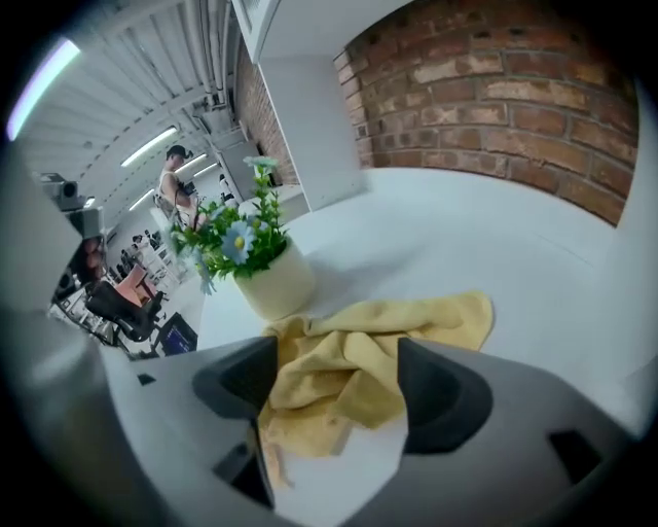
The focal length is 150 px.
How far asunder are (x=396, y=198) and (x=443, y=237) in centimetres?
22.8

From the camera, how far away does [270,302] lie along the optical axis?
7.27 inches

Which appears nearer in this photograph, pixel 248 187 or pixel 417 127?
pixel 417 127

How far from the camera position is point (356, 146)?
477 millimetres

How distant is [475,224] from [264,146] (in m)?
2.295

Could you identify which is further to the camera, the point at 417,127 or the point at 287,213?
the point at 287,213

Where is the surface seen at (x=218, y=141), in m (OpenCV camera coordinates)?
(-1.922, -2.012, 1.842)

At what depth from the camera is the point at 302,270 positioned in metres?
0.206

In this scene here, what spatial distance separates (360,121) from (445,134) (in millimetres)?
334

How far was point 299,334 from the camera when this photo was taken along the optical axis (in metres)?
0.158

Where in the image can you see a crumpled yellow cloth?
(355, 372)

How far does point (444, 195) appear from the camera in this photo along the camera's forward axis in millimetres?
316

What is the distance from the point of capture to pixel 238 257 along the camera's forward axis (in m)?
0.139

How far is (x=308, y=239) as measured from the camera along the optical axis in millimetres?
362

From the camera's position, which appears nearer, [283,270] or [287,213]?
[283,270]

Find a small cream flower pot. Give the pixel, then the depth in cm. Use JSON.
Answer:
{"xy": [276, 283], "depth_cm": 17.7}

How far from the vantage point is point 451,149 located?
0.290 metres

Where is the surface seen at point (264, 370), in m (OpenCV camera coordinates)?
(-0.035, 0.055, 0.066)

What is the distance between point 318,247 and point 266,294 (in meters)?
0.166
